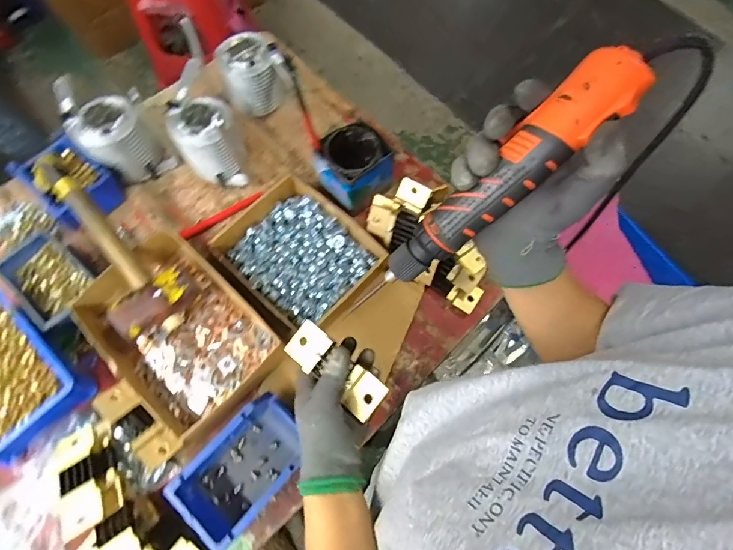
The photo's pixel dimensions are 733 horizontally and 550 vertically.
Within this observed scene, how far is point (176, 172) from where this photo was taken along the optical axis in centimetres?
72.1

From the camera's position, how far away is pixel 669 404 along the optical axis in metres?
0.23

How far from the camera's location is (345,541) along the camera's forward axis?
376mm

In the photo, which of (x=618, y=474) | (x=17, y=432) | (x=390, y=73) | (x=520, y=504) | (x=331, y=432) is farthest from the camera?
(x=390, y=73)

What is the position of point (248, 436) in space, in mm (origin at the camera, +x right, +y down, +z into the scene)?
(-161, 220, 555)

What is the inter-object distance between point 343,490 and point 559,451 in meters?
0.22

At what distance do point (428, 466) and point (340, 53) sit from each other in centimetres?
199.2

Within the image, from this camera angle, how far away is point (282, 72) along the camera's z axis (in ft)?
2.51

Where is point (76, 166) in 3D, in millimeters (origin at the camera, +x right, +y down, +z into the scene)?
(-473, -178, 664)

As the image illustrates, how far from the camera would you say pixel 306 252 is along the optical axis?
65.5 cm

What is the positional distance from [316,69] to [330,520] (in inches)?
83.61

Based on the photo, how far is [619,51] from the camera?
259 millimetres

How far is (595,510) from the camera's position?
221 millimetres

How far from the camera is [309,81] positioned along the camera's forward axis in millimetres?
776

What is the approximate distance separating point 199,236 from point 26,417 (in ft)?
1.08

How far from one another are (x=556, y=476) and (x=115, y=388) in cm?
54.6

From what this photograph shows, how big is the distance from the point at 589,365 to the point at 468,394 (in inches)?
4.30

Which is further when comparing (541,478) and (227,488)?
(227,488)

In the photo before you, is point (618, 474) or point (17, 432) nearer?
point (618, 474)

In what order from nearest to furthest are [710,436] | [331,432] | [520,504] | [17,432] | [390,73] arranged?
[710,436] → [520,504] → [331,432] → [17,432] → [390,73]

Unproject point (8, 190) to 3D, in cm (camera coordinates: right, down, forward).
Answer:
(-63.5, -15.0, 72.1)

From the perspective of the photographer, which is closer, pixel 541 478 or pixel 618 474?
pixel 618 474

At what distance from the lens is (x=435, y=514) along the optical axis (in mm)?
271
